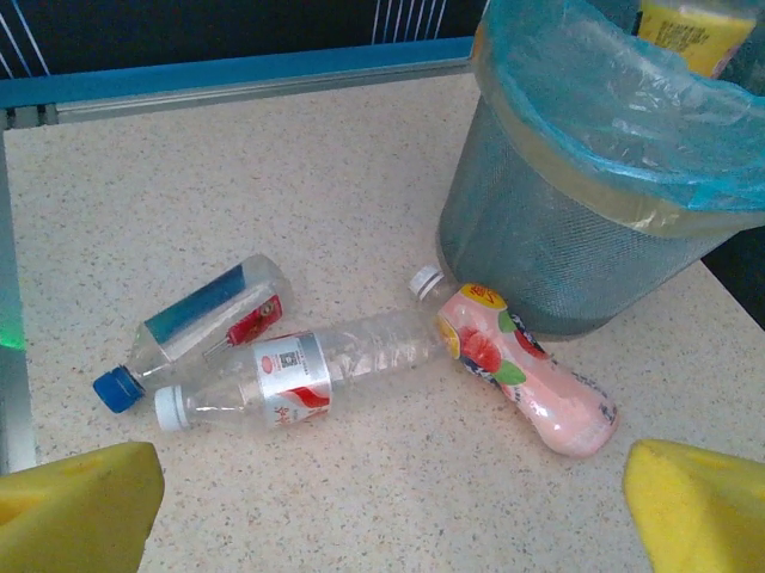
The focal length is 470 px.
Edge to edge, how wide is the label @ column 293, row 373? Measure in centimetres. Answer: approx. 5.0 centimetres
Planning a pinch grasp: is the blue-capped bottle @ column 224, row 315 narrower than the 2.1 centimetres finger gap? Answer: no
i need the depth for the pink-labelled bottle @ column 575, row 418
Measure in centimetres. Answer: approx. 36.8 centimetres
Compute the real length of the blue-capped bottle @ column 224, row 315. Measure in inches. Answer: approx. 6.3 inches
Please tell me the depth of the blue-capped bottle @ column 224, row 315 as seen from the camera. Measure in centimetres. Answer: approx. 36.4 centimetres
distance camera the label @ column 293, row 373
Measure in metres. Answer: approx. 0.337 metres
